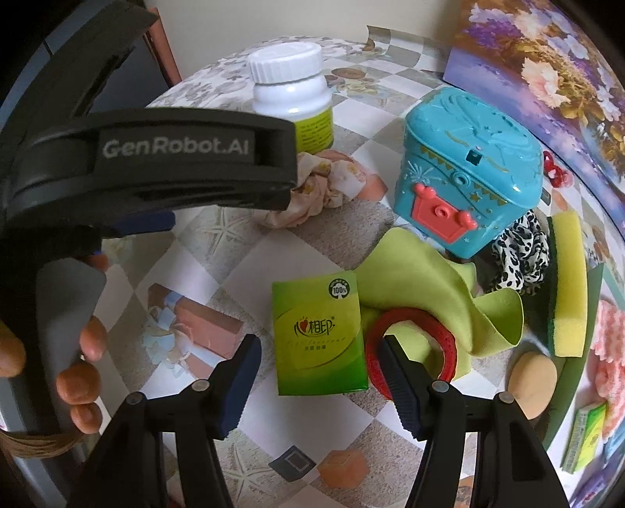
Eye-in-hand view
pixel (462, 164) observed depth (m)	0.09
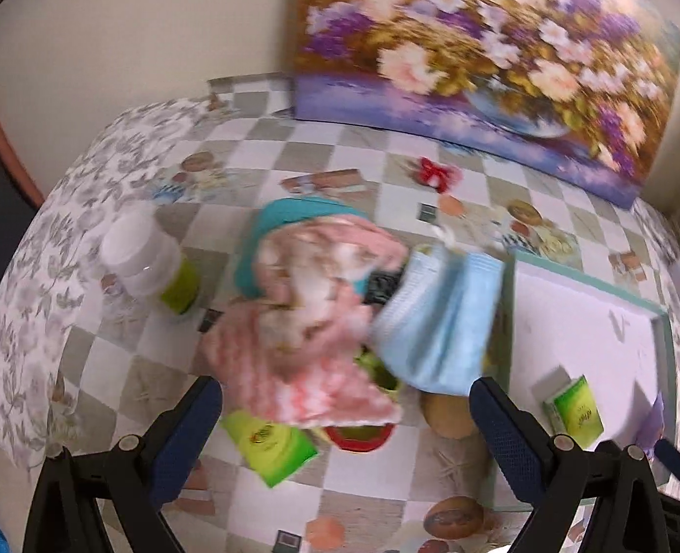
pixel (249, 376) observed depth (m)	0.18
